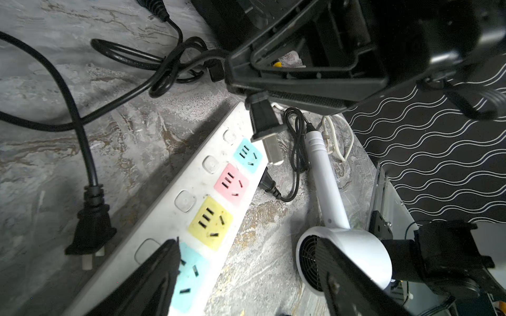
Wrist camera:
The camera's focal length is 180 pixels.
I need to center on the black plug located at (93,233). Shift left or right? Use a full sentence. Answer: Aligning the TCP with the black plug located at (93,233) requires a shift to the left.
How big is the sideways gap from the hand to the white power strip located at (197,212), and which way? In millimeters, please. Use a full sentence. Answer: The off-center distance of the white power strip located at (197,212) from the gripper centerline is 45 millimeters left.
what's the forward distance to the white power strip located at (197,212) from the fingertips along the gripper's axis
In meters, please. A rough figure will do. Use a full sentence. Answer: Along the gripper's pointing direction, the white power strip located at (197,212) lies ahead of the fingertips by 0.05 meters.
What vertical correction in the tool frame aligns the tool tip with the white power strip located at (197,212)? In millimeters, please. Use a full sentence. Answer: For the arm to point straight at the white power strip located at (197,212), its up/down shift in the gripper's own frame is 29 millimeters down.
